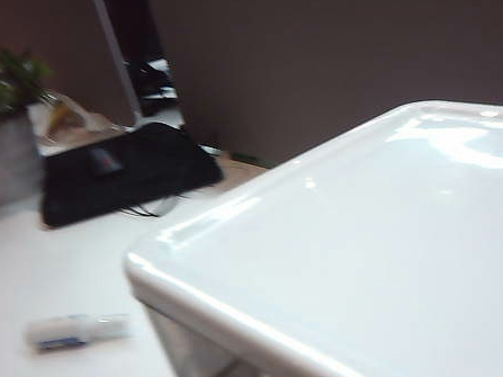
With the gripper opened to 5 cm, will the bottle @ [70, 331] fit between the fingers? Yes.
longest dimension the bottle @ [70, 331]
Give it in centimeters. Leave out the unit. 10.2
